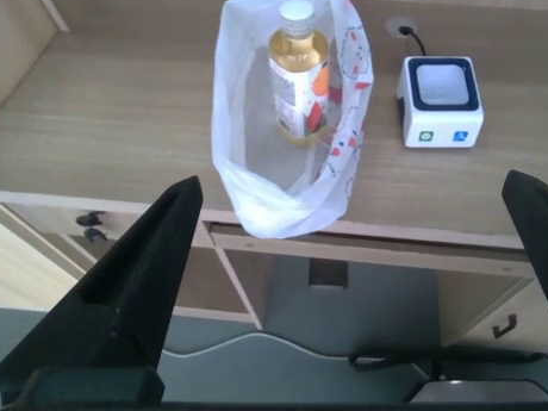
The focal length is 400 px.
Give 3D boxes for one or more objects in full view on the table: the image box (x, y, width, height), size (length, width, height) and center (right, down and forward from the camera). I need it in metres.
1. white scanner box: [397, 56, 87, 92], [0.105, 0.094, 0.065], [0.209, -0.129, 0.503] m

